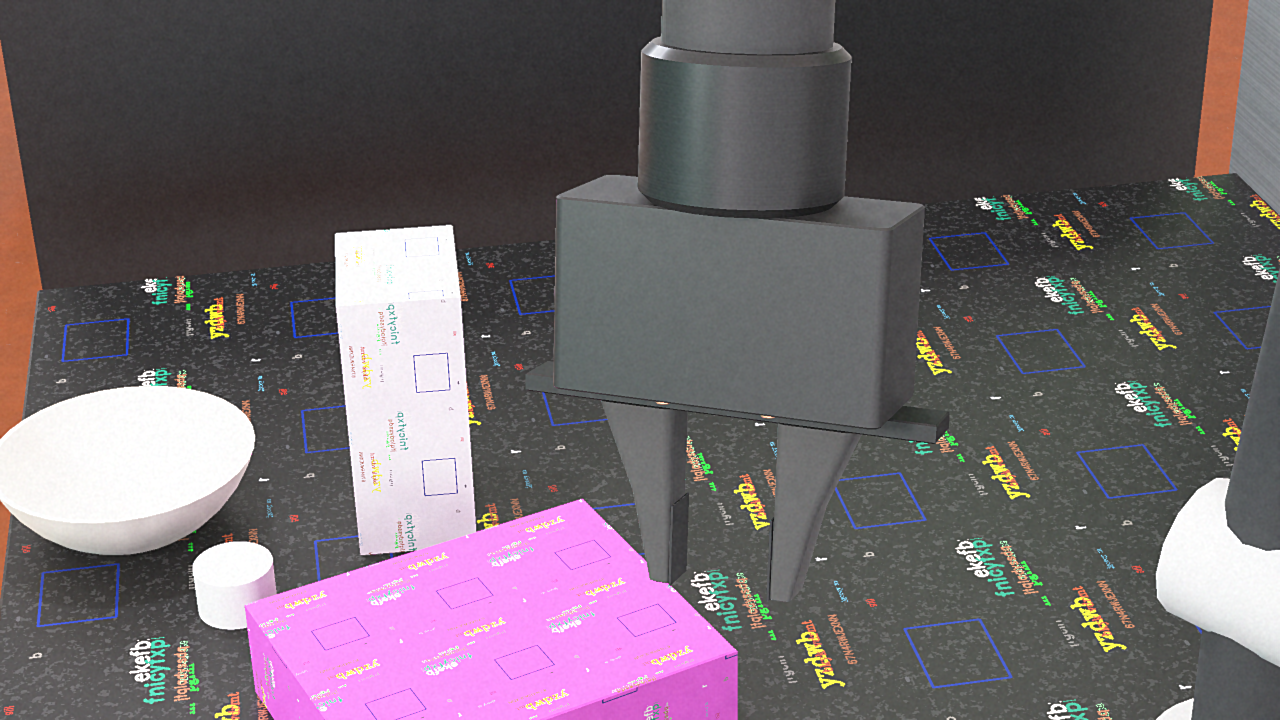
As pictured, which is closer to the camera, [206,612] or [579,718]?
[579,718]

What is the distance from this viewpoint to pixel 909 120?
1744 mm

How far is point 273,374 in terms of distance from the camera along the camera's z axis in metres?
1.443

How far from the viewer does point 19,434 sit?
1295mm

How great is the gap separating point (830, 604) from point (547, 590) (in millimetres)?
171

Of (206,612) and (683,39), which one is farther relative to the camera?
(206,612)

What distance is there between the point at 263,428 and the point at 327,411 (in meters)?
0.042

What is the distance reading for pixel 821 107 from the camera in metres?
0.650

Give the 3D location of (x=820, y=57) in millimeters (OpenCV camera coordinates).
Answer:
(53, -88, 648)

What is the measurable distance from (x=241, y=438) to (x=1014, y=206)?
63.6 cm

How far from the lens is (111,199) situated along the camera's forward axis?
65.19 inches

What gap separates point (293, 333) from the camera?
149.2 centimetres

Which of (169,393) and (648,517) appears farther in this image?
(169,393)

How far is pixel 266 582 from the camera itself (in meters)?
1.195

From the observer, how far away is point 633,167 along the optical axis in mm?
1721

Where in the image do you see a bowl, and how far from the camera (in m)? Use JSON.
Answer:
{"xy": [124, 467], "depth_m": 1.327}

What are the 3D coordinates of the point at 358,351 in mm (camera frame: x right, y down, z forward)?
(-151, -5, 1193)

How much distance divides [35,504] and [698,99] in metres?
0.750
